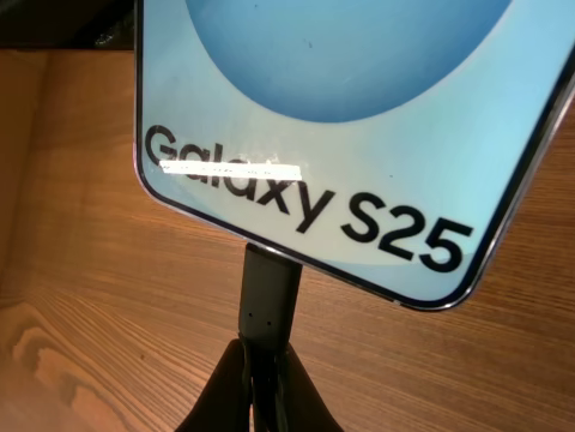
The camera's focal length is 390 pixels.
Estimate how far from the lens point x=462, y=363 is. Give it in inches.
Roughly 10.6 in.
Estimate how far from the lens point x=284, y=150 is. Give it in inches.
Roughly 2.6 in.
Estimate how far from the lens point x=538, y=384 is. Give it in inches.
Roughly 9.7 in.
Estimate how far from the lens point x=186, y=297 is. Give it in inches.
Roughly 16.8 in.
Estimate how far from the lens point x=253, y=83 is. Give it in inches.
Roughly 2.6 in.
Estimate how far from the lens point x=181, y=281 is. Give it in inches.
Roughly 17.1 in.
